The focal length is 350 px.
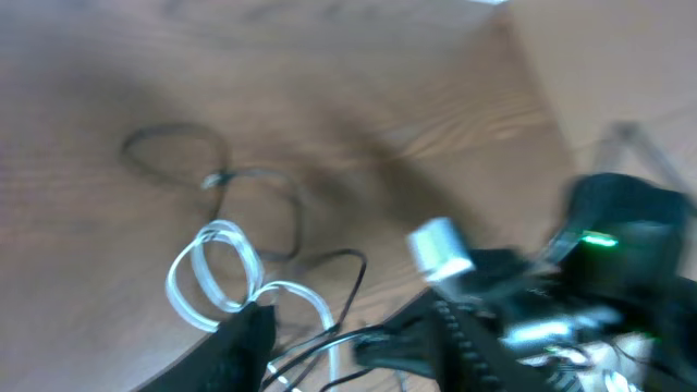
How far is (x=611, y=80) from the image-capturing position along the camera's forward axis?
0.740 m

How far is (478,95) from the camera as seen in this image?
72.8 centimetres

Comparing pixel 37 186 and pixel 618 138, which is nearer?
pixel 37 186

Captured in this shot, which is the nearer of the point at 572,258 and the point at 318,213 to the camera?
the point at 572,258

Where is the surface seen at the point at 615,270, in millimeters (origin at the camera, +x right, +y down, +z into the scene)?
(168, 47, 222)

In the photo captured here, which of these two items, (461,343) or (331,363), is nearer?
(461,343)

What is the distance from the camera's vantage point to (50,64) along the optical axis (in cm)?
34.7

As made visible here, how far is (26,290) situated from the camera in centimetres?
29.0

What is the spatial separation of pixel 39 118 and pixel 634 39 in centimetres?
95.8

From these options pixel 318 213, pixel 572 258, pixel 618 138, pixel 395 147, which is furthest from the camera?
pixel 618 138

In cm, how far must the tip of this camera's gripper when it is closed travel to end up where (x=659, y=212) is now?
21.9

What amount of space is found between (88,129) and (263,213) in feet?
0.630

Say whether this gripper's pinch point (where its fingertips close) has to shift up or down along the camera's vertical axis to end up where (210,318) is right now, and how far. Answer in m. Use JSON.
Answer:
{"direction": "down", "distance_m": 0.089}

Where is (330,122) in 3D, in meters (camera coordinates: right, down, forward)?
(-0.030, -0.106, 0.508)

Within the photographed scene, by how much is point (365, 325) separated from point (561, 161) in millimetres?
659

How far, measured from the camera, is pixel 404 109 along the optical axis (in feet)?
1.958

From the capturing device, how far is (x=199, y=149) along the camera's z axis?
1.309ft

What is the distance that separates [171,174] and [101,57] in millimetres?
146

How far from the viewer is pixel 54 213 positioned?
31.4cm

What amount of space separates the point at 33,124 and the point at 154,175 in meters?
0.109

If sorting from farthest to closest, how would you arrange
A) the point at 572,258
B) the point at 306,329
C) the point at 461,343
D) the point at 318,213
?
the point at 318,213
the point at 306,329
the point at 572,258
the point at 461,343

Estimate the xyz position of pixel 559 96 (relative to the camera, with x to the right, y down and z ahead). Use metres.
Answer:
(0.492, -0.237, 0.832)

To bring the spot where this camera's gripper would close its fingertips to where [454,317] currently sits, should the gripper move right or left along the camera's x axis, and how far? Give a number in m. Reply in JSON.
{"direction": "right", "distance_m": 0.025}

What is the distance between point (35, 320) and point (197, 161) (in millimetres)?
197

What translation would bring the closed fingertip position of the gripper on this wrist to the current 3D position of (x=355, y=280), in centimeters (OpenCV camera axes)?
(0.6, 7.3, 35.6)

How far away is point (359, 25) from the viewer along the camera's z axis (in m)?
0.603

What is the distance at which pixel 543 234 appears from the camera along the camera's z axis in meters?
0.698
